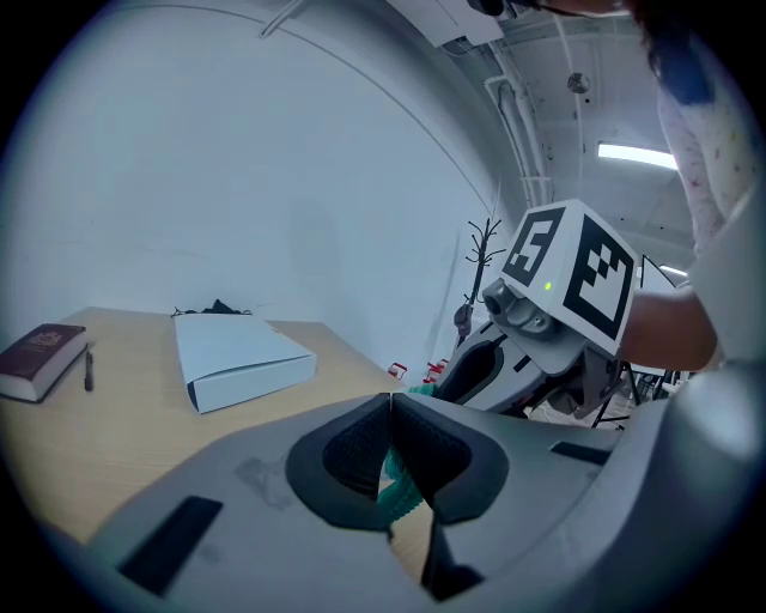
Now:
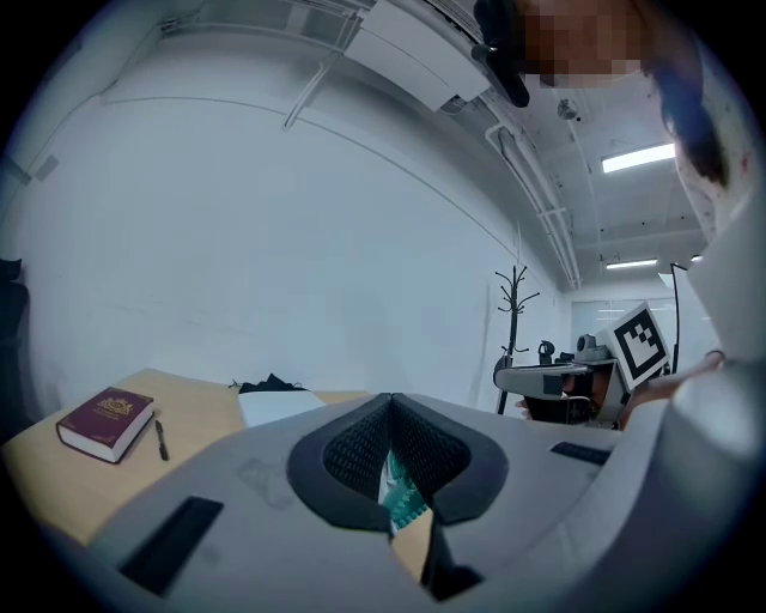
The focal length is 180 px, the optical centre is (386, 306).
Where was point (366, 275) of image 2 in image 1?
[330, 195]
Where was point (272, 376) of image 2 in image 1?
[218, 302]
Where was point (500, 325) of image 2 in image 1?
[465, 274]
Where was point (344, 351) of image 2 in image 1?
[299, 277]
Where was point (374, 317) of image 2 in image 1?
[334, 243]
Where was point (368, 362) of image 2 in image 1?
[325, 291]
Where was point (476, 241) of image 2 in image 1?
[454, 185]
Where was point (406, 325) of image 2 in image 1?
[369, 256]
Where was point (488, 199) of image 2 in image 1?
[474, 148]
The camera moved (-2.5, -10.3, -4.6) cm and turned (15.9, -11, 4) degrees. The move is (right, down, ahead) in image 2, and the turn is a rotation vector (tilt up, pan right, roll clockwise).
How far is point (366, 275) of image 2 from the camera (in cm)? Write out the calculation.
Match in image 1: (330, 195)
Lens distortion: too large to triangulate
Depth by eye: about 88.1 cm
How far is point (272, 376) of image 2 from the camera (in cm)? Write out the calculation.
Match in image 1: (218, 302)
Lens distortion: too large to triangulate
Depth by eye: about 63.5 cm
